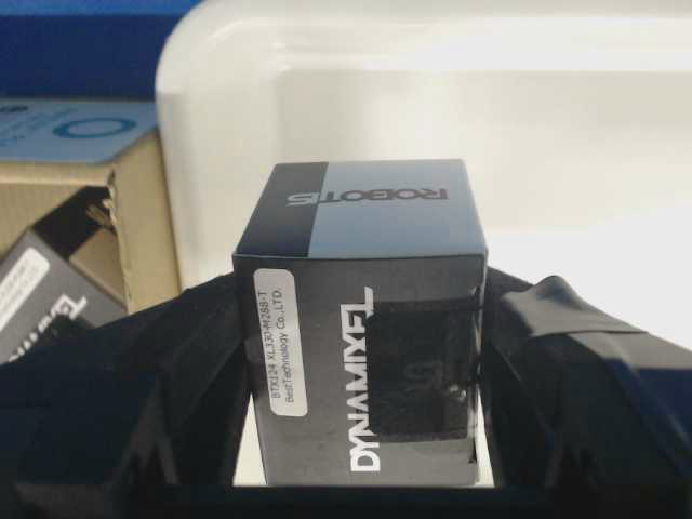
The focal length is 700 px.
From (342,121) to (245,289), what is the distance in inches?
4.35

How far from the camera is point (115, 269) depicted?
8.43 inches

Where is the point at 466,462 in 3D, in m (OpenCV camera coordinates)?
(0.026, 0.040, 0.145)

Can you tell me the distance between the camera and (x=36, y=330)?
0.215m

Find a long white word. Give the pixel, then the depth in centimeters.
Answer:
(362, 369), 13.7 centimeters

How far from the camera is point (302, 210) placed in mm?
147

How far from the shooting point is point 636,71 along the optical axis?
213 millimetres

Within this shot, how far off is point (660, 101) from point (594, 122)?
0.066ft

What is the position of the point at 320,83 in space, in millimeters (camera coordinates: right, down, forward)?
(-7, -59, 224)

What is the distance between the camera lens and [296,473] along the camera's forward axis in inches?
5.98

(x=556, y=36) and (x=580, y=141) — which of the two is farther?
(x=580, y=141)

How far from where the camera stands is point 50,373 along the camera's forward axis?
0.283ft

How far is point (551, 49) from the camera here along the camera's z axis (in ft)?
0.695

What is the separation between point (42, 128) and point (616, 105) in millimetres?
173

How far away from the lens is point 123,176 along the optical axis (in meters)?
0.179

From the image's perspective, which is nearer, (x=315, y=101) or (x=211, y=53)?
(x=211, y=53)

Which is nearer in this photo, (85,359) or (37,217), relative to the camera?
(85,359)

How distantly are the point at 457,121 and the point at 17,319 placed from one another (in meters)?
0.150
